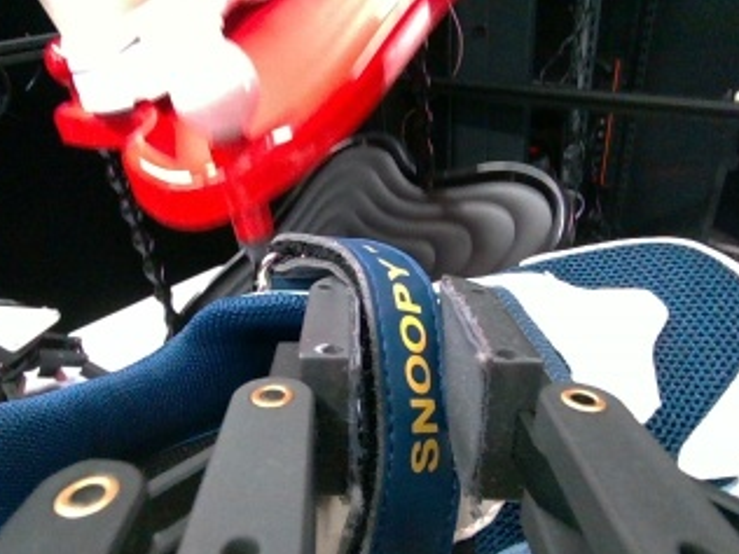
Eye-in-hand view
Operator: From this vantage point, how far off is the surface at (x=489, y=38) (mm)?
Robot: Its depth is about 1549 mm.
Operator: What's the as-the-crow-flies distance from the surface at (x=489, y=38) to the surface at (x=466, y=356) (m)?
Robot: Looks like 1.678 m.
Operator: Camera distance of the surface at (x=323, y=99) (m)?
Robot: 0.198 m, roughly.
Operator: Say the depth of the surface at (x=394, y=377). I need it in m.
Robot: 0.086 m from the camera.
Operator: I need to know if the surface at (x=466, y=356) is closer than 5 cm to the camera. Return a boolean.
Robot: false
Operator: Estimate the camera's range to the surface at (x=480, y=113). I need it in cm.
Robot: Around 171.0 cm.
